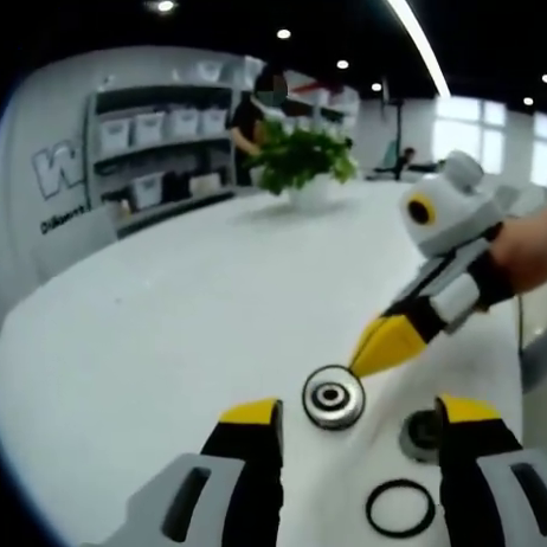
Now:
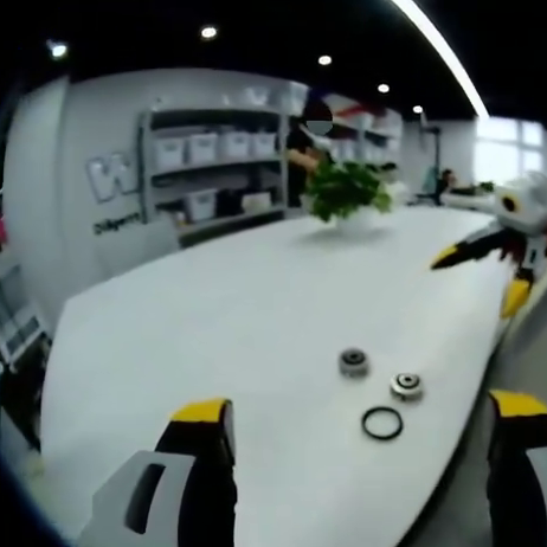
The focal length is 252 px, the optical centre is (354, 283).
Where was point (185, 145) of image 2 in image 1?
[130, 126]
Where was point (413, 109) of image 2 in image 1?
[372, 87]
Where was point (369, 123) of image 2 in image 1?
[326, 100]
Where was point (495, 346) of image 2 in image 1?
[520, 346]
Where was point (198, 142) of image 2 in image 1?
[144, 122]
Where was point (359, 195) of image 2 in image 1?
[316, 161]
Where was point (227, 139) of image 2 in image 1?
[175, 117]
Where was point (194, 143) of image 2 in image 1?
[140, 124]
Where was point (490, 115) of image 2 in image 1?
[452, 94]
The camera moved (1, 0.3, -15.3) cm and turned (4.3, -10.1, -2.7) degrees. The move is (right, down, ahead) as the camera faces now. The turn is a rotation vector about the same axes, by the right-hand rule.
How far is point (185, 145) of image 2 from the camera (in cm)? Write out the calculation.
In image 1: (130, 126)
Lens distortion: too large to triangulate
Depth by eye ≈ 155.2 cm
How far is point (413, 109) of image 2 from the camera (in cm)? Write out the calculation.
In image 1: (372, 87)
Lens distortion: too large to triangulate
Depth by eye ≈ 433.4 cm
